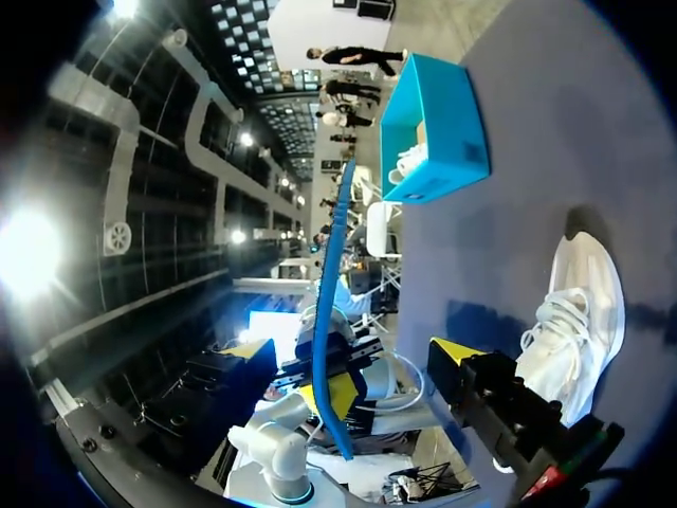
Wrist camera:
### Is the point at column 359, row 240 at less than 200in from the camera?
yes

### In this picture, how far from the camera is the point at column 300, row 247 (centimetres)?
750.0cm

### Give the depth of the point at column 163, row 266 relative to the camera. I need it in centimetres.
390.0cm

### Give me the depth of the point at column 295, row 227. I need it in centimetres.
759.6cm

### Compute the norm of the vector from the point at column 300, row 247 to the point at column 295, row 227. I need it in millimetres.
759mm

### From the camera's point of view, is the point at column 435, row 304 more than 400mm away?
yes

